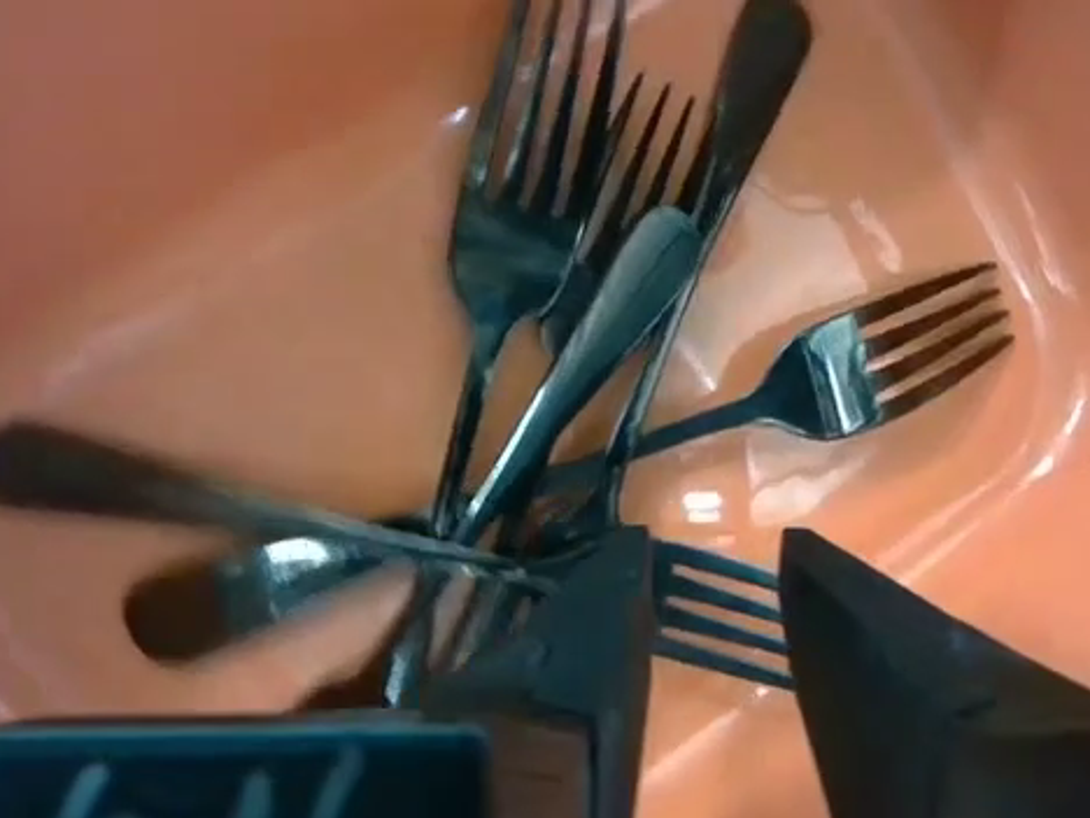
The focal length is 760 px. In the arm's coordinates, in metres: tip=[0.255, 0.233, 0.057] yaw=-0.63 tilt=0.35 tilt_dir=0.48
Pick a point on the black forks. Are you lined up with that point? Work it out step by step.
Black forks: at (595, 350)
Where the gripper would land: (655, 504)
Offset right in the image ≈ -0.014 m
Offset up in the image ≈ 0.033 m
Image right, in the arm's axes = (cos(yaw), sin(yaw)) = (cos(-0.63), sin(-0.63)) = (0.808, -0.589)
Image up, in the arm's axes = (-sin(yaw), cos(yaw)) = (0.589, 0.808)
Move = offset right · image right + offset up · image up = -0.014 · (0.808, -0.589) + 0.033 · (0.589, 0.808) = (0.008, 0.035) m
Goal = tip + move = (0.255, 0.233) + (0.008, 0.035) = (0.263, 0.268) m
Distance to move = √(0.008² + 0.035²) = 0.036 m
Lined up (within 0.02 m)? 0.036 ≥ 0.02, so no
